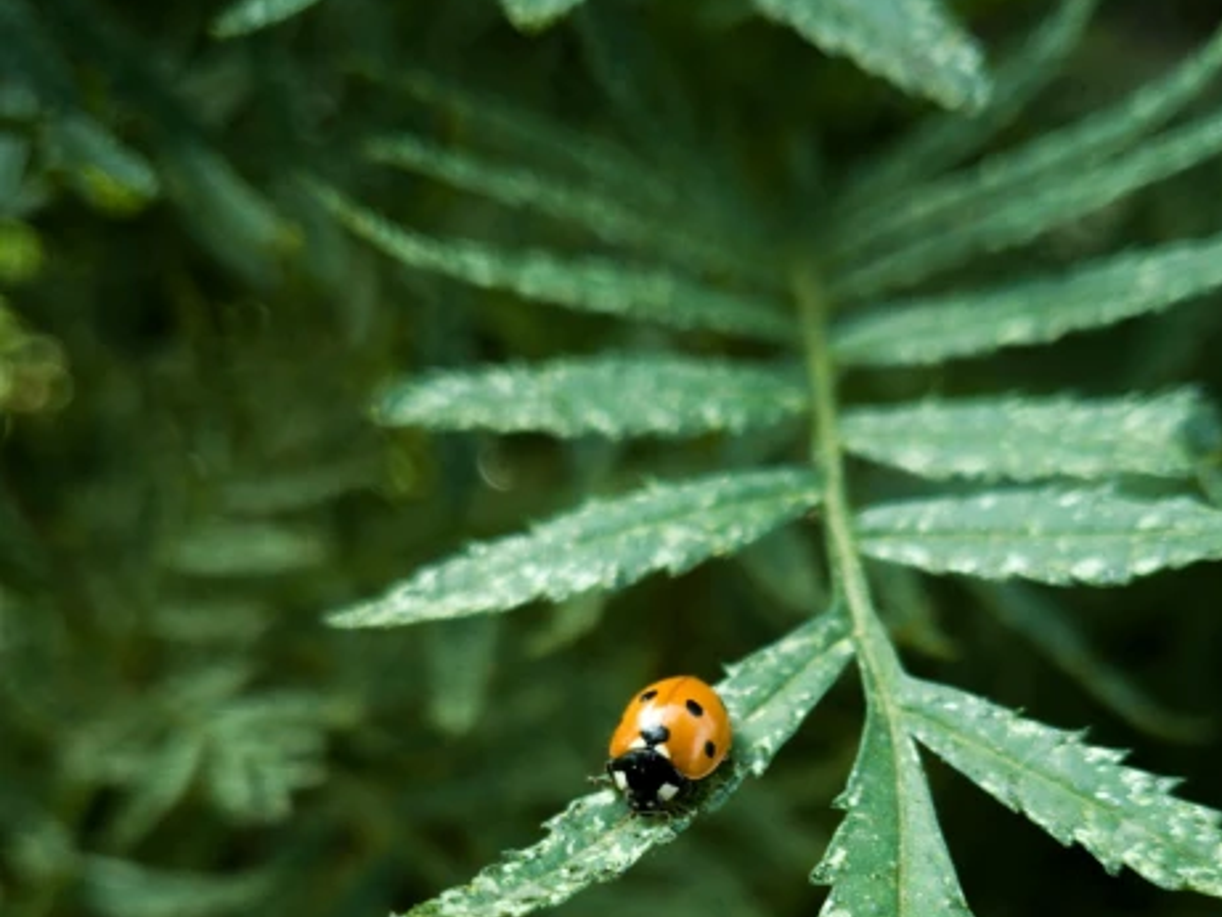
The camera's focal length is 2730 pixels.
Operator: I want to know how far the plant stem near (836, 499) is from the camera.
Robot: 144mm.
Operator: Depth estimate for the background leaf near (1080, 534), please.
Robot: 135mm.
Operator: Based on this photo, what's the distance between the background leaf near (1080, 534) and the plant stem near (836, 499)?
Robot: 15mm.
